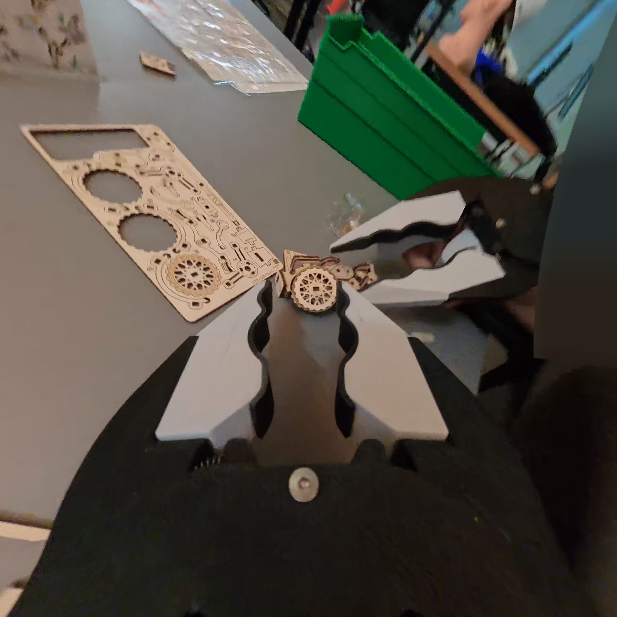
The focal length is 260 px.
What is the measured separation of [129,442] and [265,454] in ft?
0.330

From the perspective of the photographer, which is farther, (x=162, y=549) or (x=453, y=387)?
(x=453, y=387)

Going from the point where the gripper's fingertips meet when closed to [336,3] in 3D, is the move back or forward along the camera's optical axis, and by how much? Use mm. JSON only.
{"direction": "forward", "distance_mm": 2805}

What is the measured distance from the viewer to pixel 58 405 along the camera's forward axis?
0.380 ft

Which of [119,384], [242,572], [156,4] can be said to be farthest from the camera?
[156,4]

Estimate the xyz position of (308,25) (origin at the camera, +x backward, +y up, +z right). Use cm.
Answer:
(-231.9, 253.8, 0.1)

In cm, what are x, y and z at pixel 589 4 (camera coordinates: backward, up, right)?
(-369.9, 434.6, 402.0)

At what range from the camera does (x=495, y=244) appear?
17.6 cm

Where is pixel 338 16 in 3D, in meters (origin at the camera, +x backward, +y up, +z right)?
(-0.310, 0.349, 0.036)

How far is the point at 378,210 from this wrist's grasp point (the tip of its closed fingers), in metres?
0.247

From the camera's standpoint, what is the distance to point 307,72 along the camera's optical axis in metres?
0.466

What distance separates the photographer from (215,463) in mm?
66

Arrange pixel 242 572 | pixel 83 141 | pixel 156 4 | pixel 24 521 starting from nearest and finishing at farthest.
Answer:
pixel 242 572, pixel 24 521, pixel 83 141, pixel 156 4

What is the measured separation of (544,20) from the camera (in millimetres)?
3884

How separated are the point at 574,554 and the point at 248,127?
17.36 inches

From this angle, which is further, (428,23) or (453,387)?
(428,23)

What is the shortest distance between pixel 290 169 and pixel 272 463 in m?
0.286

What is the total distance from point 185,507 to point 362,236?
6.69 inches

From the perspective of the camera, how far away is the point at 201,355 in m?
0.085

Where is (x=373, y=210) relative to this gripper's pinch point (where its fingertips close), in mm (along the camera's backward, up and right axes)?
(-188, 115, 85)

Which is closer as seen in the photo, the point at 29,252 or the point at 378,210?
the point at 29,252

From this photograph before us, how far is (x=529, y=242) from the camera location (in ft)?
0.561

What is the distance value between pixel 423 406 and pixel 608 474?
19.9cm

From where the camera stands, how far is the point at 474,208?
0.190 m

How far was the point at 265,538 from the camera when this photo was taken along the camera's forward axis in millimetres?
43

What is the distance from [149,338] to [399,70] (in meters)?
0.557

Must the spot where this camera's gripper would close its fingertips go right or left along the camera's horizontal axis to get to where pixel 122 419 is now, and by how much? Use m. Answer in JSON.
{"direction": "left", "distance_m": 0.047}
